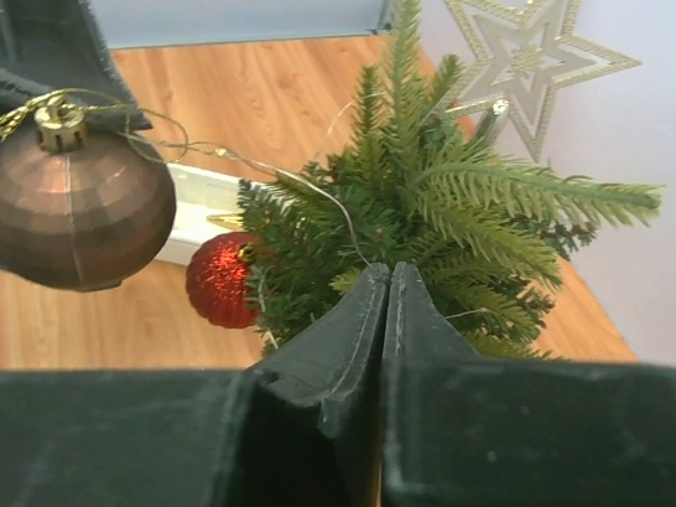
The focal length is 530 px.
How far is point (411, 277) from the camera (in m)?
0.131
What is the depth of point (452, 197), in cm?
20.0
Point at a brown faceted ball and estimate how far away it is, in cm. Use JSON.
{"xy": [74, 208], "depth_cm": 12.5}
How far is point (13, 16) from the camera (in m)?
0.163
